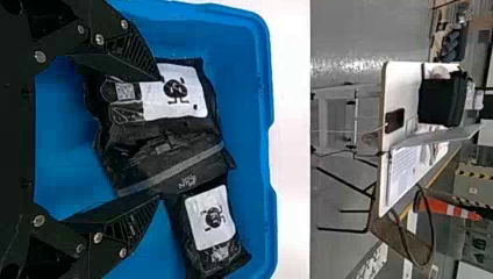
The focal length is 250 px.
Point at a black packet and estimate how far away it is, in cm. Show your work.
Location: (216, 255)
Edges: (178, 240), (234, 223)
Size in the image = sqrt((234 - 178)**2 + (240 - 223)**2) = 59 px
True size ~ 6.9 cm
Depth = focal length * true size / size in the image = 250 * 6.9 / 59 = 29.2 cm
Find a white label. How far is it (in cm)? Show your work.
Location: (206, 206)
Edges: (204, 193), (217, 244)
Size in the image = sqrt((217 - 204)**2 + (244 - 193)**2) = 53 px
True size ~ 6.3 cm
Depth = focal length * true size / size in the image = 250 * 6.3 / 53 = 29.7 cm
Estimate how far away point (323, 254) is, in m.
2.21
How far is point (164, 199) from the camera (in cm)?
28.7
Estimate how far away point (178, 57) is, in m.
0.28
